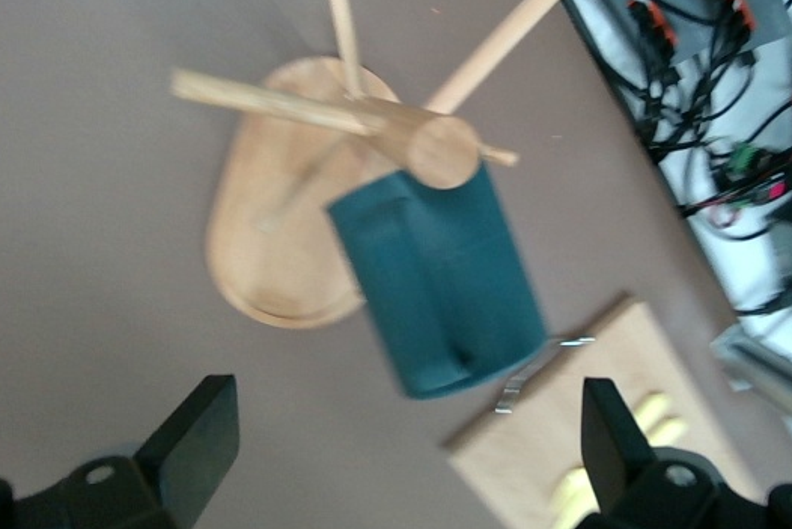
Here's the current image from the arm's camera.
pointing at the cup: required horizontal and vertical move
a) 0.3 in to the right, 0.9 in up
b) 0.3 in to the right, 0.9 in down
a) 0.3 in to the right, 0.9 in up
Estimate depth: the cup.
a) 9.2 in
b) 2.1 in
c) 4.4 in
a) 9.2 in
